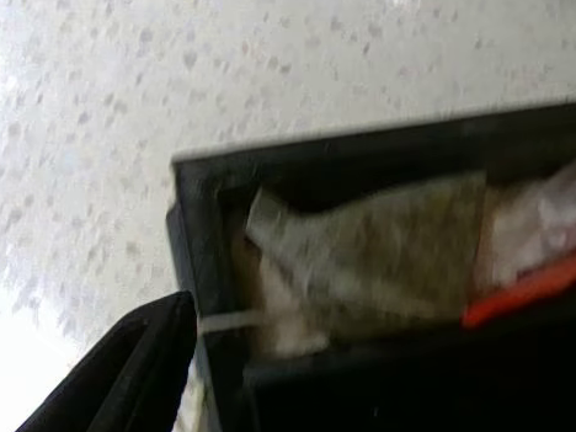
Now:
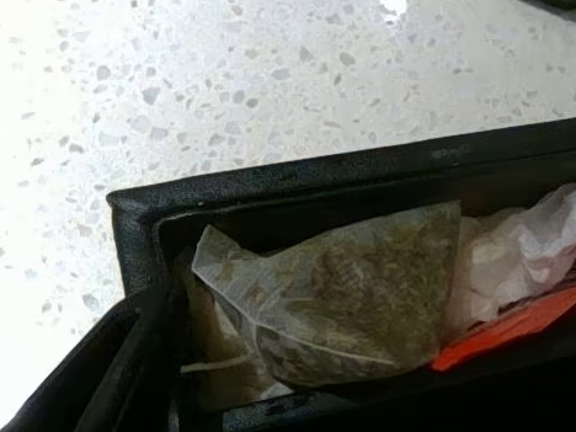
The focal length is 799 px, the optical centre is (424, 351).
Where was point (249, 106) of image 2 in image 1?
[282, 72]
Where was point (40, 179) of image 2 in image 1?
[86, 135]
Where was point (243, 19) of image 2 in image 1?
out of view
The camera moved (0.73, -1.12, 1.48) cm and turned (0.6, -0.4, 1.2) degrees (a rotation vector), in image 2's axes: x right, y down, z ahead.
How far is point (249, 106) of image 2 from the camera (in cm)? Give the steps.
In image 1: (282, 72)
Lens distortion: small
Without the rotation = (282, 72) rotated by (-0.6, 0.4, -1.2) degrees = (283, 85)
Parallax in x = 283 - 249 = 34 px
Pixels from centre = 283 - 424 = -141 px
Depth = (focal length * move right - pixels from centre * move ahead) / parallax = (799 * 0.73 - (-141) * 1.48) / 34 = (583.27 - (-208.68)) / 34 = 791.95 / 34 = 23.3 cm
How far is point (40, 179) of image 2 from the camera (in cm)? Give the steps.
In image 1: (86, 135)
Lens distortion: small
Without the rotation = (86, 135) rotated by (-0.6, 0.4, -1.2) degrees = (89, 152)
Parallax in x = 89 - 40 = 49 px
Pixels from centre = 89 - 424 = -335 px
Depth = (focal length * move right - pixels from centre * move ahead) / parallax = (799 * 0.73 - (-335) * 1.48) / 49 = (583.27 - (-495.8)) / 49 = 1079.07 / 49 = 22.0 cm
